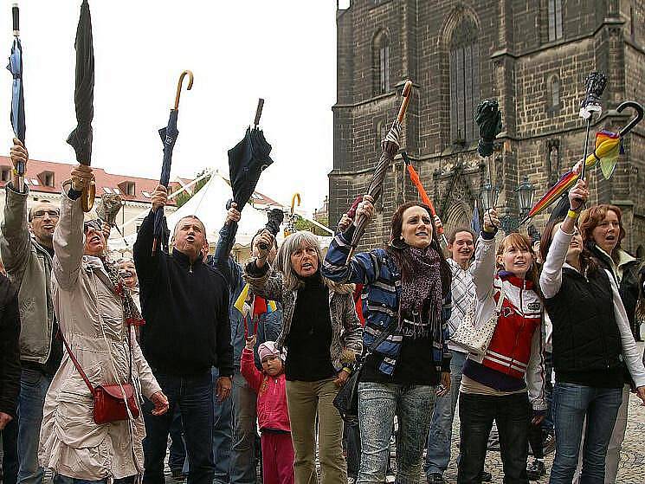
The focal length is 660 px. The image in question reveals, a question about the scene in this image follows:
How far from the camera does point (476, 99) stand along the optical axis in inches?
1163

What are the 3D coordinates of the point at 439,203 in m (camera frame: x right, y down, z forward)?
(5.20, -1.69, 29.42)

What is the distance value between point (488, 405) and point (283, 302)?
4.85 feet

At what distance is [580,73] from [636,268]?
22.9 metres

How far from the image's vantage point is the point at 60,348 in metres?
4.70

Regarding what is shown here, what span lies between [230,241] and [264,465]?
179cm

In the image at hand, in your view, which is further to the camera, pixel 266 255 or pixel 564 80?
pixel 564 80

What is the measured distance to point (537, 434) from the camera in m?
4.84

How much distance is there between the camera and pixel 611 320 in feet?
13.8

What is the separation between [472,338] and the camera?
425cm

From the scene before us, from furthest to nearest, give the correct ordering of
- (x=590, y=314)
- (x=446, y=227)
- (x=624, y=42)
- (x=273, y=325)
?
1. (x=446, y=227)
2. (x=624, y=42)
3. (x=273, y=325)
4. (x=590, y=314)

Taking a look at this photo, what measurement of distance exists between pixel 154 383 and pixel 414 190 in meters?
27.1

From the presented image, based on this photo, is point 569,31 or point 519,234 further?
point 569,31

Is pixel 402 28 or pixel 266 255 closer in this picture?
pixel 266 255

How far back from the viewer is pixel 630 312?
4664 mm

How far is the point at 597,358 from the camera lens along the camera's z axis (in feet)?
13.4

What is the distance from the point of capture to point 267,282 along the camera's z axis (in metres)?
4.46

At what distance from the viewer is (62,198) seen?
3.12 m

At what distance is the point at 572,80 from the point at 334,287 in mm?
24202

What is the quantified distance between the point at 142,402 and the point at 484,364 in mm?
2136

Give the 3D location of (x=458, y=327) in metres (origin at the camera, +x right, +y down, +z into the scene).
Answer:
(0.90, 0.57, 4.37)

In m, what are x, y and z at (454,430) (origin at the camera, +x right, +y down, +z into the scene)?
(1.63, 2.32, 8.13)

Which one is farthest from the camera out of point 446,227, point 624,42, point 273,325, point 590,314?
point 446,227
